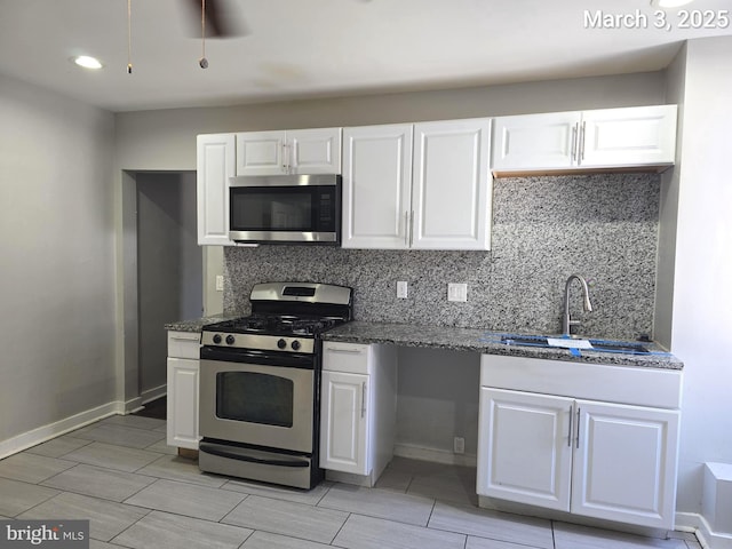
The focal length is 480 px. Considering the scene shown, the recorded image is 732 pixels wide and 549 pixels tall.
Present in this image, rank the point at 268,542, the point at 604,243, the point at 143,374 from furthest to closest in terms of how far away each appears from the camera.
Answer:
the point at 143,374 > the point at 604,243 > the point at 268,542

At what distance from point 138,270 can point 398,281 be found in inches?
94.6

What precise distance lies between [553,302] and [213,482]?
2354 mm

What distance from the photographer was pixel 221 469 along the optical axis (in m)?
2.88

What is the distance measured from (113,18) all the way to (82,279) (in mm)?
2161

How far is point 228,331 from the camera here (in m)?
2.85

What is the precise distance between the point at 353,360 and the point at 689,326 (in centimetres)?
175

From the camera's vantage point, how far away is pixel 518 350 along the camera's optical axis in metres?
2.45

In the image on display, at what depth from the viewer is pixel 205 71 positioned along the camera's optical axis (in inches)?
116

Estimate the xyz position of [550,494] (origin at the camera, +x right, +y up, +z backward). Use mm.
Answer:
(941, -1122, -2426)

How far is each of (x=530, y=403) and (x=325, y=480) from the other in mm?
1327

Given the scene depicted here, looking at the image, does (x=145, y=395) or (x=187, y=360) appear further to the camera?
(x=145, y=395)

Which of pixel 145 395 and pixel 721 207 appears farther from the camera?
pixel 145 395

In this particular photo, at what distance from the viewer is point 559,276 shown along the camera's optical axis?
2.96 m

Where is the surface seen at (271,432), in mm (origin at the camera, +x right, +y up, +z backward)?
(-553, -928, -2789)

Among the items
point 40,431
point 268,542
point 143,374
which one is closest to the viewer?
point 268,542

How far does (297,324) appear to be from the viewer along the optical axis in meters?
2.97

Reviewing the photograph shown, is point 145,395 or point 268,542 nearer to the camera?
point 268,542

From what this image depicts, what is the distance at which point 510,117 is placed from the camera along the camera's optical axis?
2680 millimetres

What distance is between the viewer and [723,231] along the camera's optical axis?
7.77 ft

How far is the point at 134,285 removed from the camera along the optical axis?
4113 mm

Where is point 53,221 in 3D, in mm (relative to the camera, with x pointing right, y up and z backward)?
(-2276, 387, -3463)

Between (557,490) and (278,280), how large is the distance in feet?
7.35
